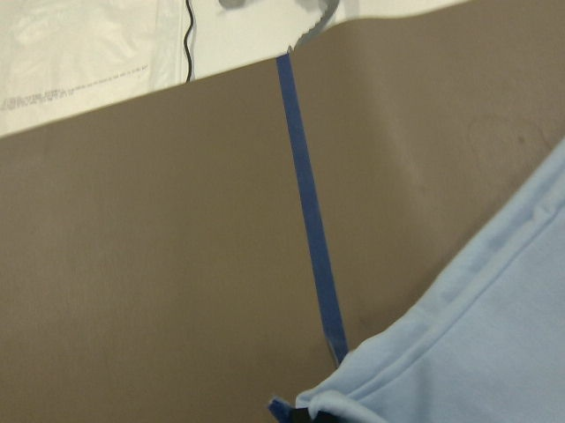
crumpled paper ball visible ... false
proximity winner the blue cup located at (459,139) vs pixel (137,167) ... not in the image
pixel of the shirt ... (441,360)
